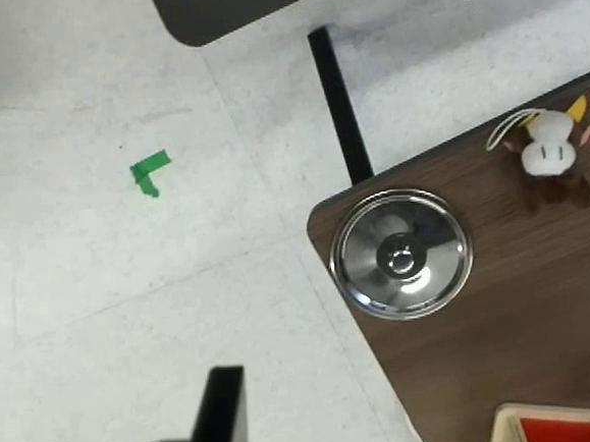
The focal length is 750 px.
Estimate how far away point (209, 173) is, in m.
1.284
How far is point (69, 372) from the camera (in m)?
1.498
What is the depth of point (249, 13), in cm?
42.1
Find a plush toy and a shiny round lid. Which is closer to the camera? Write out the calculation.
Plush toy: at (540, 133), depth ≈ 45.3 cm
Shiny round lid: at (399, 251), depth ≈ 52.7 cm
Comparison: 45.3 < 52.7
Closer: plush toy
